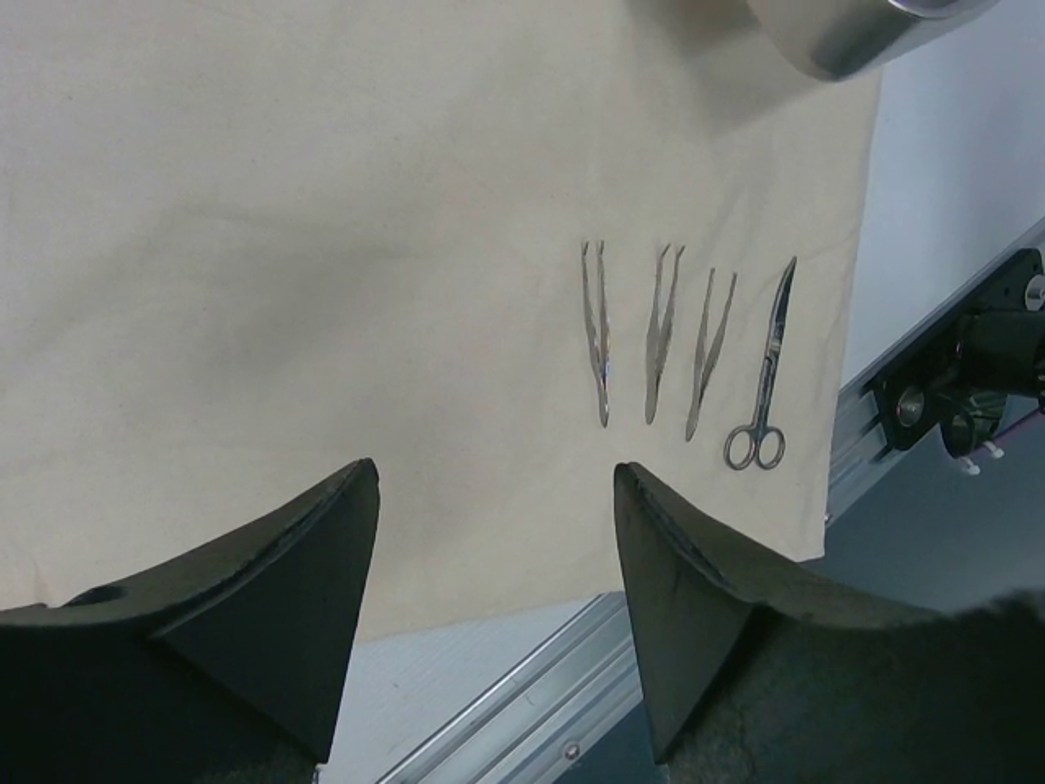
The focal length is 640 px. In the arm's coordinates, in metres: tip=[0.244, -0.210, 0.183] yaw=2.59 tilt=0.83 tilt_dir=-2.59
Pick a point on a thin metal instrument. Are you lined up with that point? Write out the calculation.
Thin metal instrument: at (706, 360)
Spot straight below the gripper: (356, 382)
Gap right in the image ≈ 0.205 m
Gap up in the image ≈ 0.001 m
Image right, in the arm's axes = (cos(yaw), sin(yaw)) = (cos(2.59), sin(2.59)) = (-0.852, 0.524)
Image up, in the arm's axes = (-sin(yaw), cos(yaw)) = (-0.524, -0.852)
Move = gap right × image right + gap up × image up = 0.205 × (-0.852, 0.524) + 0.001 × (-0.524, -0.852) = (-0.175, 0.107) m
New position = tip + move = (0.244, -0.210) + (-0.175, 0.107) = (0.069, -0.103) m
Length of the move = √((-0.175)² + 0.107²) = 0.205 m
Lined up (within 0.02 m)? 0.205 ≥ 0.02, so no
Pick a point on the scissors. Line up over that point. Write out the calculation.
Scissors: at (760, 428)
Spot straight below the gripper: (356, 382)
Gap right in the image ≈ 0.255 m
Gap up in the image ≈ -0.044 m
Image right, in the arm's axes = (cos(yaw), sin(yaw)) = (cos(2.59), sin(2.59)) = (-0.852, 0.524)
Image up, in the arm's axes = (-sin(yaw), cos(yaw)) = (-0.524, -0.852)
Move = gap right × image right + gap up × image up = 0.255 × (-0.852, 0.524) + (-0.044) × (-0.524, -0.852) = (-0.194, 0.171) m
New position = tip + move = (0.244, -0.210) + (-0.194, 0.171) = (0.050, -0.039) m
Length of the move = √((-0.194)² + 0.171²) = 0.259 m
Lined up before the move (within 0.02 m)? 0.259 ≥ 0.02, so no
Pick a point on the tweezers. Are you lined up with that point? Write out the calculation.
Tweezers: at (658, 335)
Spot straight below the gripper: (356, 382)
Gap right in the image ≈ 0.169 m
Gap up in the image ≈ 0.017 m
Image right, in the arm's axes = (cos(yaw), sin(yaw)) = (cos(2.59), sin(2.59)) = (-0.852, 0.524)
Image up, in the arm's axes = (-sin(yaw), cos(yaw)) = (-0.524, -0.852)
Move = gap right × image right + gap up × image up = 0.169 × (-0.852, 0.524) + 0.017 × (-0.524, -0.852) = (-0.153, 0.074) m
New position = tip + move = (0.244, -0.210) + (-0.153, 0.074) = (0.091, -0.136) m
Length of the move = √((-0.153)² + 0.074²) = 0.170 m
Lined up (within 0.02 m)? 0.170 ≥ 0.02, so no
